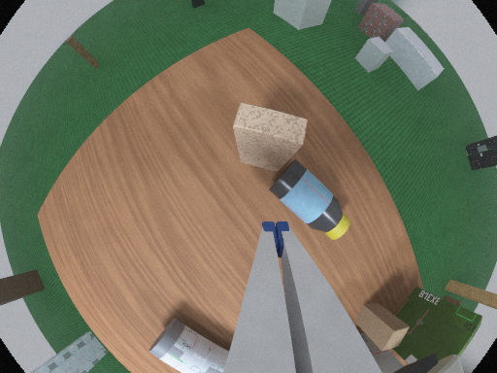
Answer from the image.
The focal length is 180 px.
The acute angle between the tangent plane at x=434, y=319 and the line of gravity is 0 deg.
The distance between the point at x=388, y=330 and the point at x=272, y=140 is 9.9 inches.
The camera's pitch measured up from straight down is 5 deg.
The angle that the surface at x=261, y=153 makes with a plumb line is 0 deg.
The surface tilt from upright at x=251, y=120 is 90 deg.
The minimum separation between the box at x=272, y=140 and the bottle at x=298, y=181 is 0.2 inches.
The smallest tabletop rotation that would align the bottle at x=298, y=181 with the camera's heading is 46 deg.
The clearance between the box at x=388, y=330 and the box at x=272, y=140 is 9.1 inches.
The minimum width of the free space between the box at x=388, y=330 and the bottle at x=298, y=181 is 5.4 inches.
